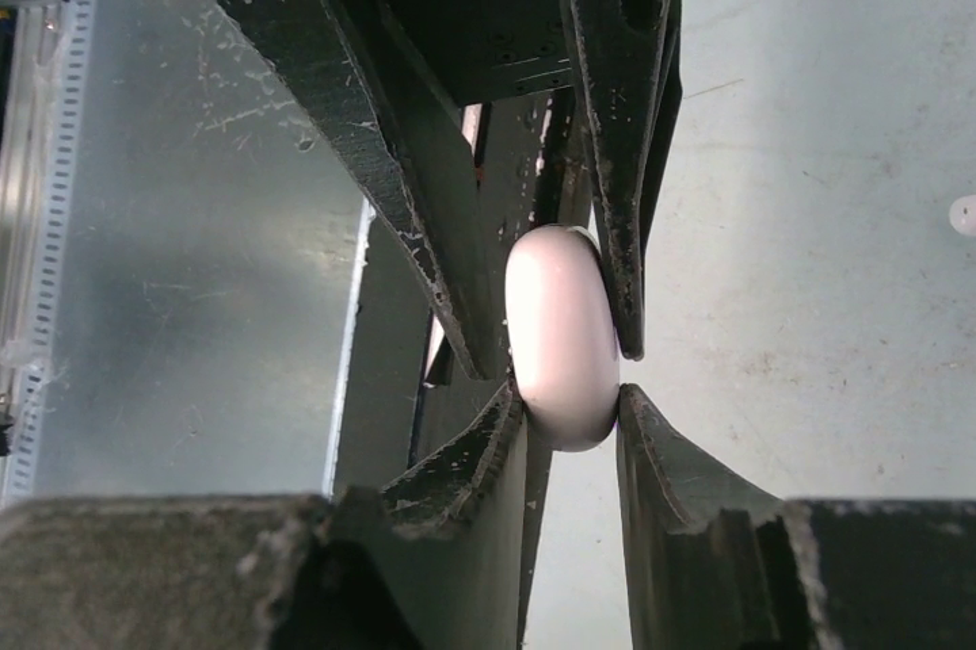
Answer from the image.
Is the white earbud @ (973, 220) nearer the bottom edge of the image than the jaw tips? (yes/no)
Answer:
No
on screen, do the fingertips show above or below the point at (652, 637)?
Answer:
Above
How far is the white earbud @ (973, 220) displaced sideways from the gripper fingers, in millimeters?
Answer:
176 mm right
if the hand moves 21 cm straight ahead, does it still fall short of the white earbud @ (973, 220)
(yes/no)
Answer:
No
